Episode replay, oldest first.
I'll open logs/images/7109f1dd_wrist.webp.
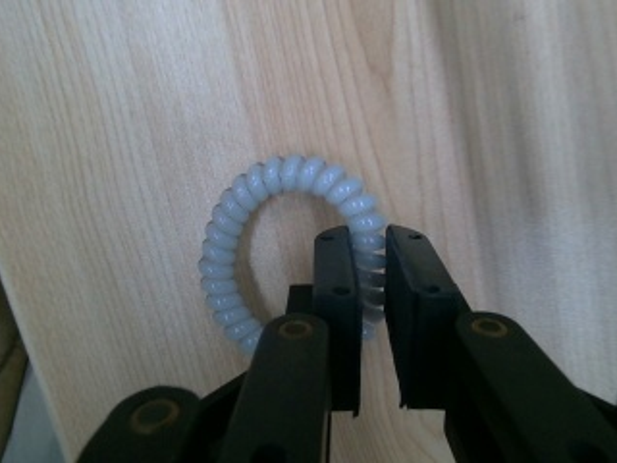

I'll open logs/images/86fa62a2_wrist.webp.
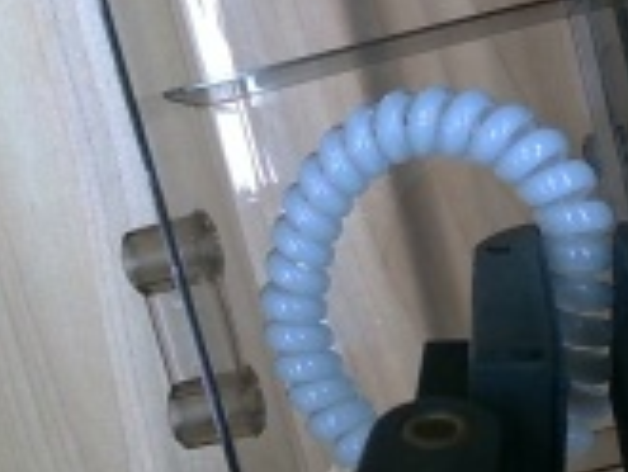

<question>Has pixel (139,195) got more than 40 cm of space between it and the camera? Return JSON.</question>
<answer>{"value": false}</answer>
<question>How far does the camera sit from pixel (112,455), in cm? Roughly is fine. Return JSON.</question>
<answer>{"value_cm": 23}</answer>
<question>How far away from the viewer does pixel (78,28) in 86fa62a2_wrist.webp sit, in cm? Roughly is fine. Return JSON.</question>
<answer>{"value_cm": 22}</answer>
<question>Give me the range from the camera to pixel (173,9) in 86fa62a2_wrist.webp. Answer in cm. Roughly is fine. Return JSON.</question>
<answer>{"value_cm": 21}</answer>
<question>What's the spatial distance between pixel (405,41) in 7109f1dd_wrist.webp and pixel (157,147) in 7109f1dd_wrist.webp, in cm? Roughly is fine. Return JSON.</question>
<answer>{"value_cm": 7}</answer>
